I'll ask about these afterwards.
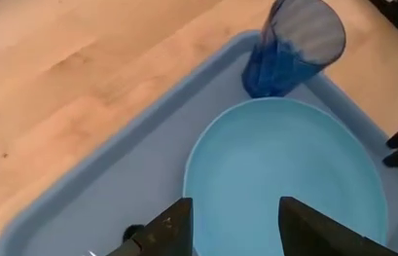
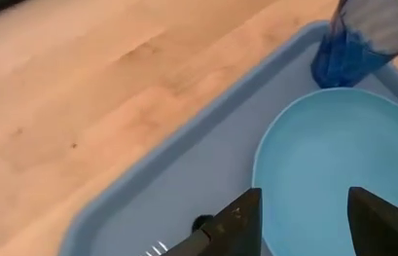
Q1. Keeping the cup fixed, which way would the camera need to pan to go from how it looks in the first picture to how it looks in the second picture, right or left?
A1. Left.

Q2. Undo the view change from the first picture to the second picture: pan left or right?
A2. Right.

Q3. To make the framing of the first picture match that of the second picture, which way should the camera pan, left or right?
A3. Left.

